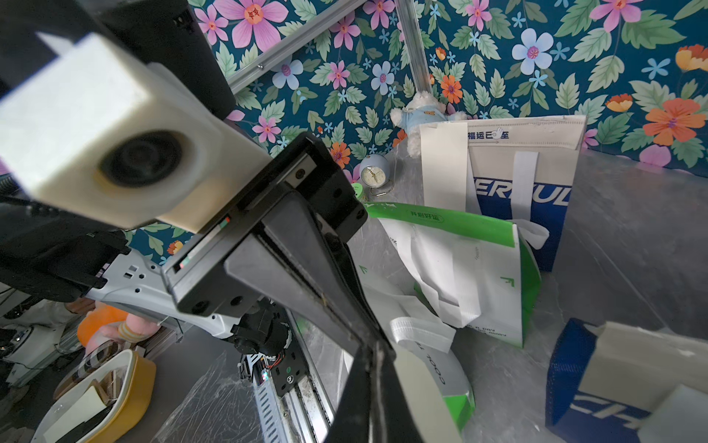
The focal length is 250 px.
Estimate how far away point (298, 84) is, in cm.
66.4
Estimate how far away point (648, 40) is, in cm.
38.3
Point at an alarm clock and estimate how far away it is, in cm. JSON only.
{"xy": [374, 167], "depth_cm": 67.5}
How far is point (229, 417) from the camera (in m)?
0.50
